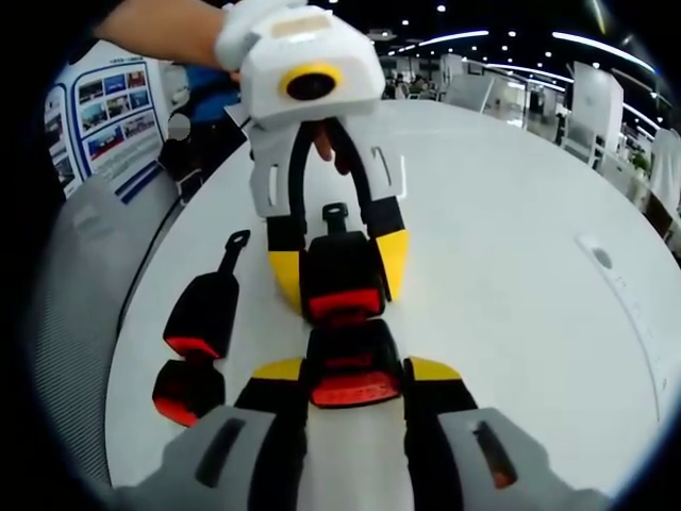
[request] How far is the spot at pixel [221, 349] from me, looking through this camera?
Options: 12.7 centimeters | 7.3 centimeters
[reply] 12.7 centimeters
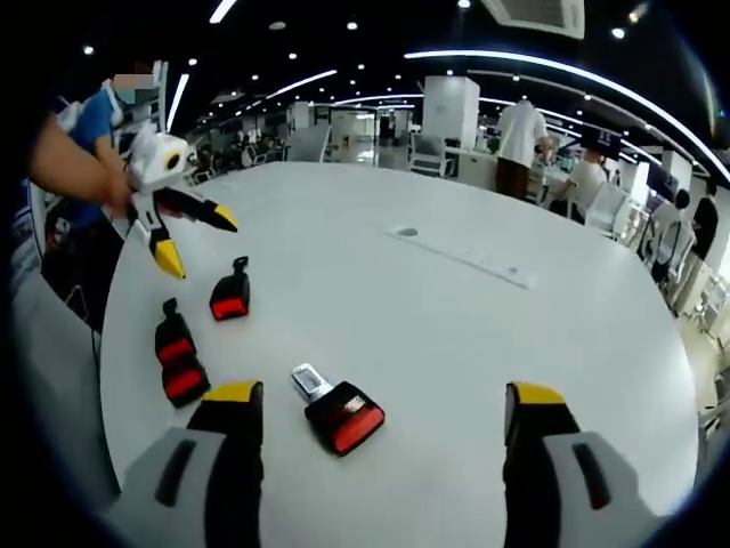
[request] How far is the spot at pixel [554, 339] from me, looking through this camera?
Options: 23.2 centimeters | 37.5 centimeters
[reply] 23.2 centimeters
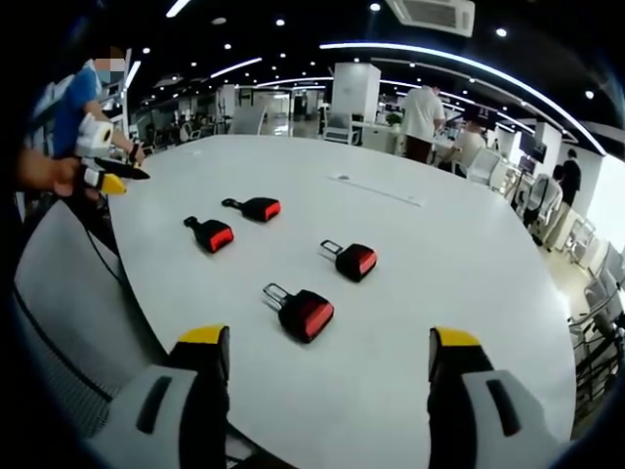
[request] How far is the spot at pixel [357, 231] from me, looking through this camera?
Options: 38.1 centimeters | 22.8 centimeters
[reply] 38.1 centimeters
